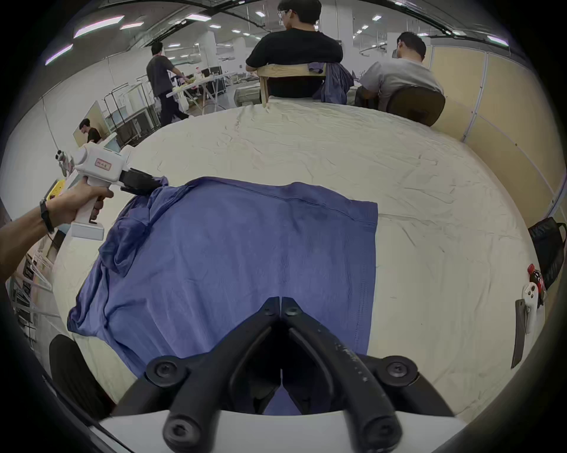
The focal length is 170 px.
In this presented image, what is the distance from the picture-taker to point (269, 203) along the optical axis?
257 millimetres

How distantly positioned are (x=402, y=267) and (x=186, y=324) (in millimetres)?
277

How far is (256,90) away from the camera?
54.62 inches

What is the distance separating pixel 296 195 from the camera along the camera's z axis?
0.788ft

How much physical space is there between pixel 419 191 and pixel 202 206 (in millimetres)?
414

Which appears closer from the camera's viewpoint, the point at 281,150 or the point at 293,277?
the point at 293,277

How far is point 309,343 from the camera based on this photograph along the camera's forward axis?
0.202 feet

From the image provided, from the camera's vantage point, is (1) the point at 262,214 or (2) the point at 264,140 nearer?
(1) the point at 262,214

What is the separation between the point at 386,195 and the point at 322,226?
14.3cm

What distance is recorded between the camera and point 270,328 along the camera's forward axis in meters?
0.076

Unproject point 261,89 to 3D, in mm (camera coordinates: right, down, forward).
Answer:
(-156, -972, 912)

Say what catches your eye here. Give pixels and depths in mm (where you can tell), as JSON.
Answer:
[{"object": "bottle", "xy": [535, 277]}, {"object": "black bag", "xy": [550, 246]}, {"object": "shirt", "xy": [230, 251], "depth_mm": 211}]

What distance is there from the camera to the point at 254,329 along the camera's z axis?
7.2 centimetres

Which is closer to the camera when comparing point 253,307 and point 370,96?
point 253,307

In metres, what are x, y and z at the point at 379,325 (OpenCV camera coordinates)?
(0.105, 0.108, 0.144)

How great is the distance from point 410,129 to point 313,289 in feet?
2.393

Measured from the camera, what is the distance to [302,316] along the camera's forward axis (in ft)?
0.269

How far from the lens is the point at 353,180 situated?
0.930 feet
